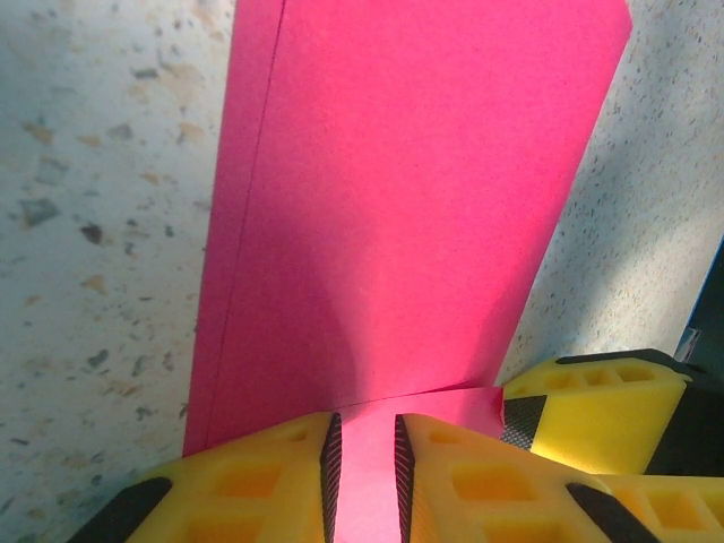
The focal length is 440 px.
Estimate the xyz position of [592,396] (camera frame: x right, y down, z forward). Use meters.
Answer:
(0.072, 0.039, 0.137)

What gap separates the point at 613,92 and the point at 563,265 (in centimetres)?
5.7

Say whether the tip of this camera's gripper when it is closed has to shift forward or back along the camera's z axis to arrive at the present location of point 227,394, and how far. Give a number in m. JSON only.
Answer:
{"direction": "back", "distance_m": 0.021}

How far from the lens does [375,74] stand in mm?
70

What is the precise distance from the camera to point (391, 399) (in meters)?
0.105

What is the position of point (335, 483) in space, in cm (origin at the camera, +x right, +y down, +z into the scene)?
(-0.5, 4.3, 8.9)

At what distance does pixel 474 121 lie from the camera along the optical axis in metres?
0.091

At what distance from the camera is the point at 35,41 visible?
0.136 feet

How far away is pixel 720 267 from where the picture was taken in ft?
1.581

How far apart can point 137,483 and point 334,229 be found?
0.048 m

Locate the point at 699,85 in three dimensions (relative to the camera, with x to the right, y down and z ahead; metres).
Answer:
(0.149, -0.082, 0.193)

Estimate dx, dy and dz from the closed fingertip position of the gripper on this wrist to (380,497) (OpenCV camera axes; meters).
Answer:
(0.004, 0.027, 0.025)

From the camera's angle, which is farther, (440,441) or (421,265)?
(421,265)

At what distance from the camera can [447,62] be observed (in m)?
0.080

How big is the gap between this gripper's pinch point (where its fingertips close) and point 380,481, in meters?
0.031

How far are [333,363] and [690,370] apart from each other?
126 mm

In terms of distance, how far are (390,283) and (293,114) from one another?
0.132 feet

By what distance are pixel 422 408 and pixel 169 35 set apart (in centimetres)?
9.9

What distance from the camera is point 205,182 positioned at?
57 mm

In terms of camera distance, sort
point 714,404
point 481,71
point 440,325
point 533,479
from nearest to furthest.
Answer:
1. point 533,479
2. point 481,71
3. point 440,325
4. point 714,404

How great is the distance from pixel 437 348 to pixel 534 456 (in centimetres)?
4.5

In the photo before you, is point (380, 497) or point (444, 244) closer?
point (444, 244)

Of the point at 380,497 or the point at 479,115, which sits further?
the point at 380,497

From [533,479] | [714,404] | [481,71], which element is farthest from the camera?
[714,404]

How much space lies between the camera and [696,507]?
0.309 feet

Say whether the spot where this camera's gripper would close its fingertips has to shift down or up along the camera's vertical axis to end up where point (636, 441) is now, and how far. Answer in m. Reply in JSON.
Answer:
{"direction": "down", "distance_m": 0.020}

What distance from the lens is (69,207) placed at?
4.8 centimetres
